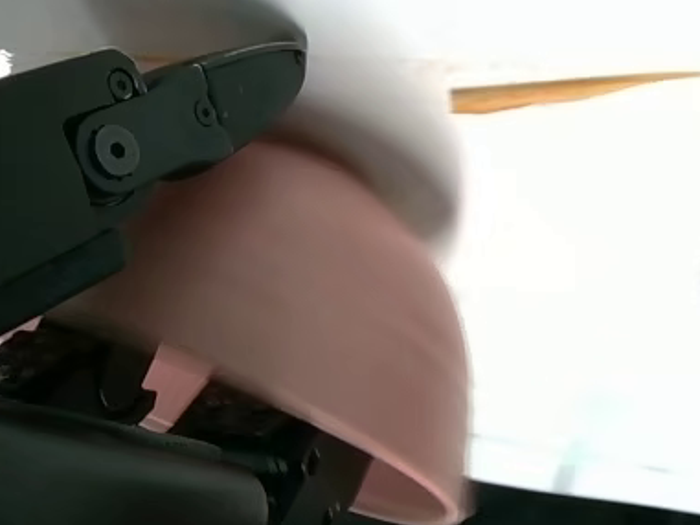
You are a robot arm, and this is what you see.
Q1. Is the separation between pixel column 136, row 118 and the camera under 6 inches? (yes/no)
A1. yes

Q2. What is the distance between the camera and pixel column 388, row 182? Round it. Spell it out.
A2. seven inches

Q3. I want to know how far pixel column 489, row 44 is from pixel column 278, row 300. Round it. Spell it out.
A3. two inches

Q4. Could you estimate how far pixel column 346, row 243 is from the camera? Round it. Spell it out.
A4. five inches

